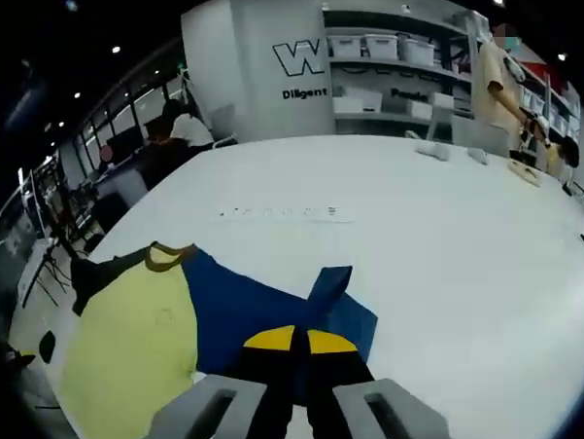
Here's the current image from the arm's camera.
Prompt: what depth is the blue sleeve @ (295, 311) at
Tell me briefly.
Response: Along the camera's viewing axis, the blue sleeve @ (295, 311) is 0.224 m out.

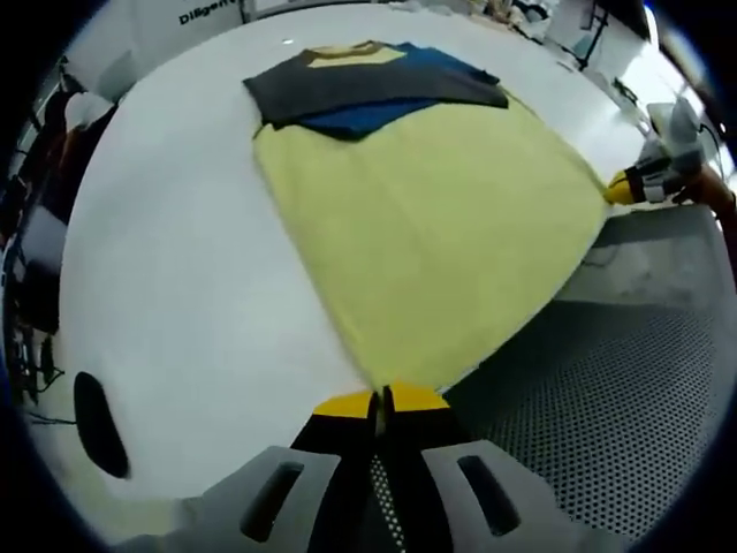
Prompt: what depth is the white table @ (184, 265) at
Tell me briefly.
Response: Along the camera's viewing axis, the white table @ (184, 265) is 0.136 m out.

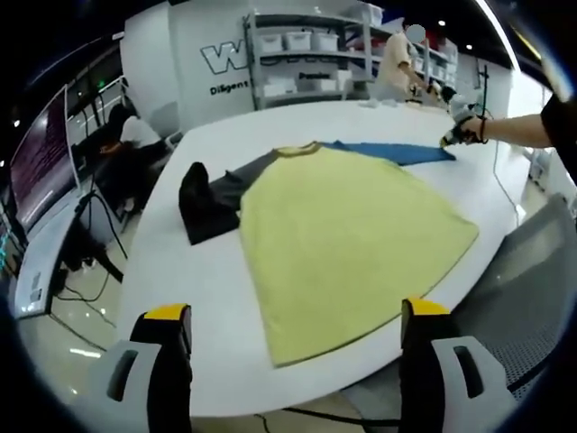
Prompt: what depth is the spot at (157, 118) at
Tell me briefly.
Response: Along the camera's viewing axis, the spot at (157, 118) is 1.525 m out.

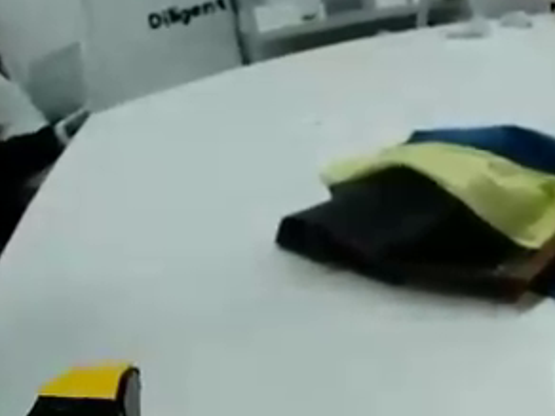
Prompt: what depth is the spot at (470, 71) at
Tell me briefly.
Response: Along the camera's viewing axis, the spot at (470, 71) is 0.662 m out.

